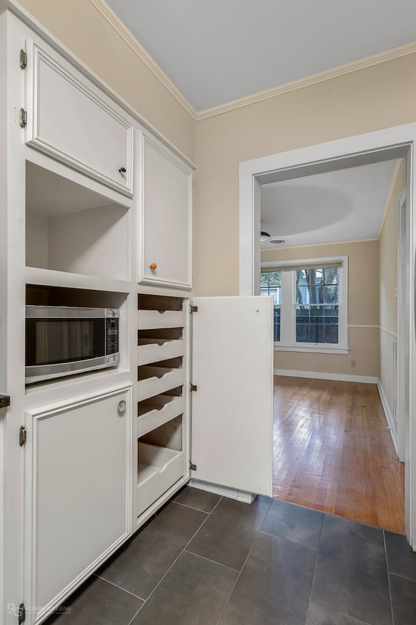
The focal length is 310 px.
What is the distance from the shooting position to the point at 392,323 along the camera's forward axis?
3.42m

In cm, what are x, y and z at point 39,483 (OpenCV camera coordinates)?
(-56, 57, 105)

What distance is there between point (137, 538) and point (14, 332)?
4.02ft

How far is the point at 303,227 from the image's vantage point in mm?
4695

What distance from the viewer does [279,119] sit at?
1.90 metres

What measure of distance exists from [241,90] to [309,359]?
16.1 ft

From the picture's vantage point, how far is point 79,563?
47.1 inches

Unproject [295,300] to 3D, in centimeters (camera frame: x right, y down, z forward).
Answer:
(171, -24, 617)

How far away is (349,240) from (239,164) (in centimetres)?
430

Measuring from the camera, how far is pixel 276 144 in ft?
6.25

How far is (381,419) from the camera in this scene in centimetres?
358

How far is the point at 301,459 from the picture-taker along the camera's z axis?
250cm

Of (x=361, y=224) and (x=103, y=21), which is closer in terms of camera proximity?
(x=103, y=21)

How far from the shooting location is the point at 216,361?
6.39 feet

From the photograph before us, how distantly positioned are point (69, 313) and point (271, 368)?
3.63 feet

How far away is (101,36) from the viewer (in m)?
1.41

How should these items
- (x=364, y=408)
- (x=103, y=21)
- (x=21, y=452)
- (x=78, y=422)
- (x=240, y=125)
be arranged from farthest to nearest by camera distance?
(x=364, y=408), (x=240, y=125), (x=103, y=21), (x=78, y=422), (x=21, y=452)

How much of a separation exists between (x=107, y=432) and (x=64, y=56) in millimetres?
1456

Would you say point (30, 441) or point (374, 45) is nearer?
point (30, 441)

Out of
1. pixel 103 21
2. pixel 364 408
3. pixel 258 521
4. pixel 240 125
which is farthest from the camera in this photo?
pixel 364 408

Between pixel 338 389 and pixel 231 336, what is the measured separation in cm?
380

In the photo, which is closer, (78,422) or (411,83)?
(78,422)

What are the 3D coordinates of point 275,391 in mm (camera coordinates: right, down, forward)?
(1043, 1220, 4883)
